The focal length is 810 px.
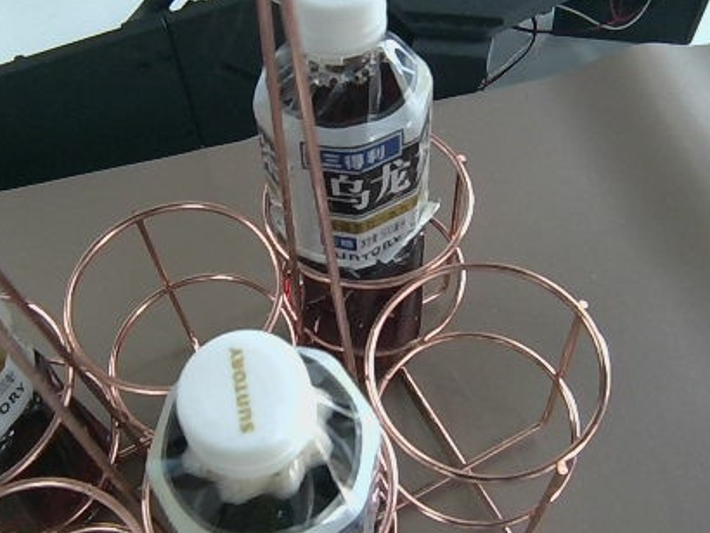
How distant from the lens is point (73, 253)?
463mm

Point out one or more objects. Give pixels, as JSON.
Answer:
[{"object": "copper wire rack", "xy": [490, 385]}]

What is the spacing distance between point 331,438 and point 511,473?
0.196m

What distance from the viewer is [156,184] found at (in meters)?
0.489

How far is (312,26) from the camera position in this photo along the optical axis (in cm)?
24.9

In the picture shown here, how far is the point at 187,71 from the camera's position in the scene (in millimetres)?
533

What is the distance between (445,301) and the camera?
0.436 m

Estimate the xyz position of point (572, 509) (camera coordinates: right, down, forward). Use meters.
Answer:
(0.101, 0.113, 0.371)

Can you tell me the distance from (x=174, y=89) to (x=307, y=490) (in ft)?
1.287

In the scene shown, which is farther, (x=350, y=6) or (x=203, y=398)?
(x=350, y=6)

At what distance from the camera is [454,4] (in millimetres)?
528

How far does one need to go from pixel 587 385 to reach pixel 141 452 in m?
0.222

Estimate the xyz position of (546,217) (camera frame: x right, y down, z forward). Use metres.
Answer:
(0.109, -0.028, 0.463)

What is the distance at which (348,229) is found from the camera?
301 millimetres

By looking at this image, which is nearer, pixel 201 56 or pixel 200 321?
pixel 200 321

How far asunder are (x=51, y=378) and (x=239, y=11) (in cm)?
28.6

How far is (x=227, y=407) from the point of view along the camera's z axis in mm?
194

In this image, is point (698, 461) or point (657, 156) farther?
point (657, 156)
